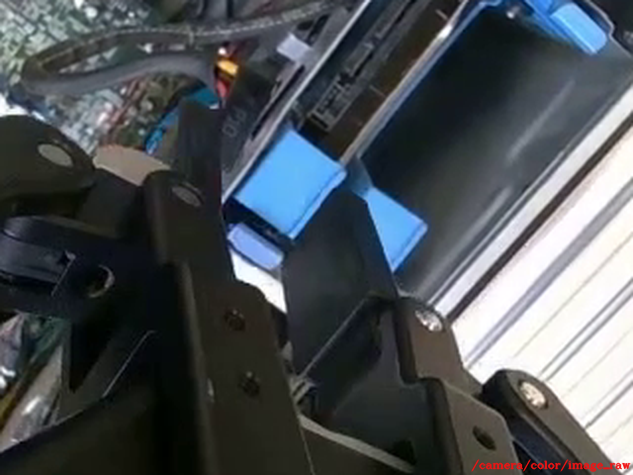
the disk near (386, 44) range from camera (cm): 22.2
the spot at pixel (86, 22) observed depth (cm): 33.7
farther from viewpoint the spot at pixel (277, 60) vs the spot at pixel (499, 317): spot at pixel (499, 317)
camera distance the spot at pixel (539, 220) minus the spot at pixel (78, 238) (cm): 12.3
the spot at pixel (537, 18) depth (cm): 24.6
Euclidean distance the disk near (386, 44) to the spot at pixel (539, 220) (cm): 6.5
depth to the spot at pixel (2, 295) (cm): 9.9
